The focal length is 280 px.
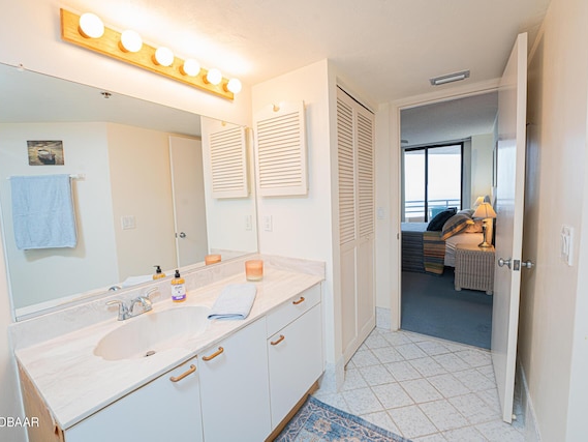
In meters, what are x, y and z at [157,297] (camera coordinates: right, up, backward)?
(-0.71, -0.40, -1.43)

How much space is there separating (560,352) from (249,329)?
47.2 inches

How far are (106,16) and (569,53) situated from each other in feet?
6.04

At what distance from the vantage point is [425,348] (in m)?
2.38

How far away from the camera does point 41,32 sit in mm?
1055

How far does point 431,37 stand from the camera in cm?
151

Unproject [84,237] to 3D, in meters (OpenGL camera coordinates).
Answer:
(-0.98, -0.08, -1.27)

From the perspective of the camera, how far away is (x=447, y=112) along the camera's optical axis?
3.98 metres

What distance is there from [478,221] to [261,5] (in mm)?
4744

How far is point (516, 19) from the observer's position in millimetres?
1378

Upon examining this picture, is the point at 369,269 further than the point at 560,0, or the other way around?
the point at 369,269

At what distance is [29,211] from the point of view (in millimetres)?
1068

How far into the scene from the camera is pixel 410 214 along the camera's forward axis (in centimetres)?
729

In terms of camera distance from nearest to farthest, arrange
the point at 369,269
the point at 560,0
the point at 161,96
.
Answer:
the point at 560,0 → the point at 161,96 → the point at 369,269

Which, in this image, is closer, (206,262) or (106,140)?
(106,140)

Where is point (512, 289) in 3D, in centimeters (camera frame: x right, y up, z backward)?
(113, -36, -148)

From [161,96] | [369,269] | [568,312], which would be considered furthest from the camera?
[369,269]

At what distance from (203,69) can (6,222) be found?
49.2 inches

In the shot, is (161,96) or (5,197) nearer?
(5,197)

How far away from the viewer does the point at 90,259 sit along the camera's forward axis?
1273 mm

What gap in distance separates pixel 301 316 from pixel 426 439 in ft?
2.98

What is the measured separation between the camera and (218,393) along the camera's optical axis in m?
1.11

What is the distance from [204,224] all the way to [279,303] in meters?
0.77
